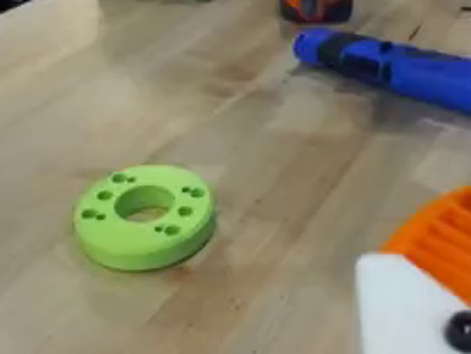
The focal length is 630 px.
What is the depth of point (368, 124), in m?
0.534
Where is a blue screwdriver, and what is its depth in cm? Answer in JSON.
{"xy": [458, 83], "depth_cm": 52.7}
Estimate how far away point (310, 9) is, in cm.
67.4
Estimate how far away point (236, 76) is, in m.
0.591
